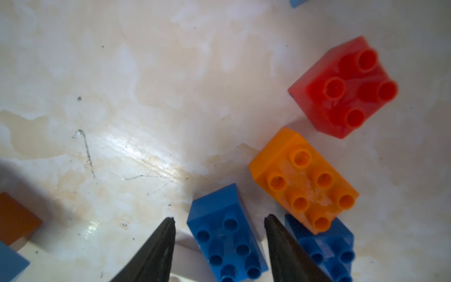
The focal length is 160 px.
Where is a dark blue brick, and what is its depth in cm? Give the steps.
Pixel: (227, 233)
Edge pixels: (200, 250), (251, 228)
Size in the image = √((251 - 200)² + (250 - 228)²) = 56 px
True size ≈ 3.0 cm
Distance = focal length × true size / size in the image = 160 × 3.0 / 56 = 8.6 cm
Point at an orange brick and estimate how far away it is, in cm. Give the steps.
Pixel: (305, 180)
Edge pixels: (280, 204), (325, 159)
Size in the image = √((325 - 280)² + (204 - 159)²) = 64 px
True size ≈ 3.2 cm
Distance = focal length × true size / size in the image = 160 × 3.2 / 64 = 8.0 cm
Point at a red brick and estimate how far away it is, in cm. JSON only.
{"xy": [341, 90], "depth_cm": 7.0}
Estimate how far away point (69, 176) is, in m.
0.11
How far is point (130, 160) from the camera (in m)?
0.10
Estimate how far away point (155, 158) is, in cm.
10.2
